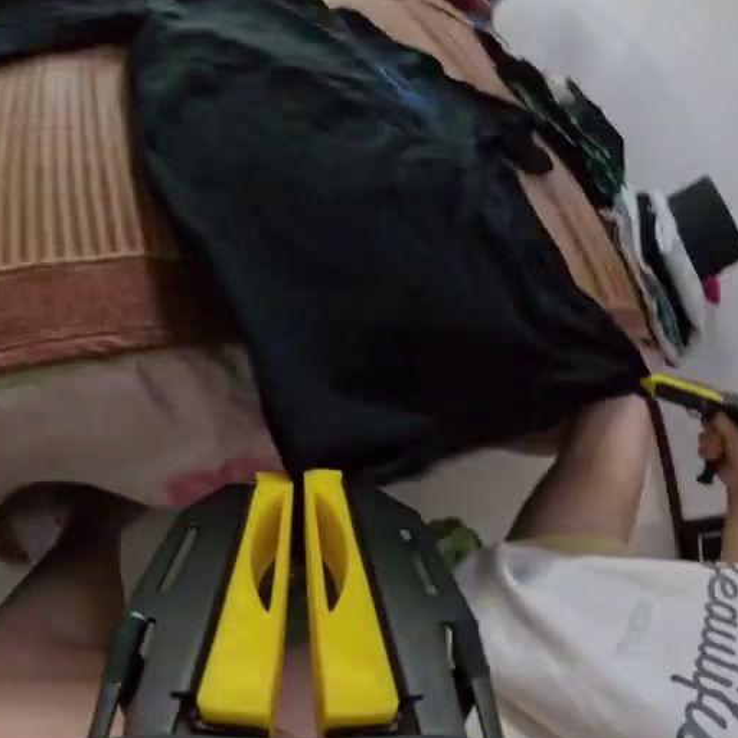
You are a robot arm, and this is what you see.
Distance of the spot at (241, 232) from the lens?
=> around 30.8 centimetres
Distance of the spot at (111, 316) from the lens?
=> around 22.0 centimetres
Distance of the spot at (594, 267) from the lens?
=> around 82.3 centimetres
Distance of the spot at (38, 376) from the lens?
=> around 18.6 centimetres
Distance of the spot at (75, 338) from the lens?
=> around 20.1 centimetres
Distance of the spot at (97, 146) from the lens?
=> around 26.2 centimetres
